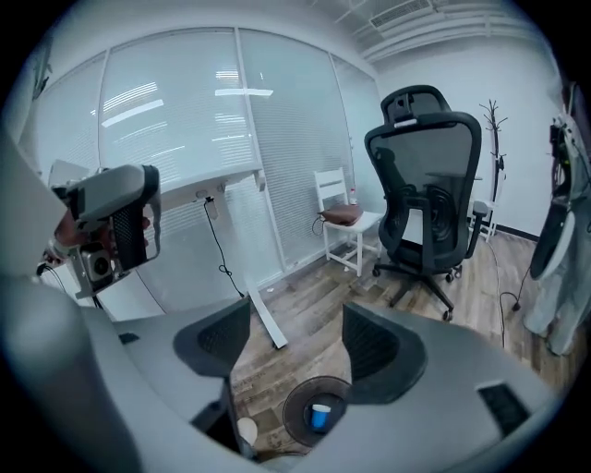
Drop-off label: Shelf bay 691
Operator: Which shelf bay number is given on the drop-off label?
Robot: The drop-off label gives shelf bay 691.
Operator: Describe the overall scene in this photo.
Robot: A wide fisheye view shows an office-like room with wood-look flooring, frosted glass panels and pale walls. A black mesh-backed office chair and a white chair with a brown item on its seat stand in the room, with a coat rack behind them. Two gripper fingers with dark textured pads reach in at the bottom, and another robotic-looking device is on the left.
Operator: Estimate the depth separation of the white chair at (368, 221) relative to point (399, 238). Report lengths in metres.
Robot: 0.437
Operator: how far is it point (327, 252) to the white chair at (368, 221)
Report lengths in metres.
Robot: 0.522
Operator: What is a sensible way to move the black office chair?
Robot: Push it gently by its backrest so that it rolls on its casters.
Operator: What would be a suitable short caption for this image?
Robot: Robot gripper's view of an office room
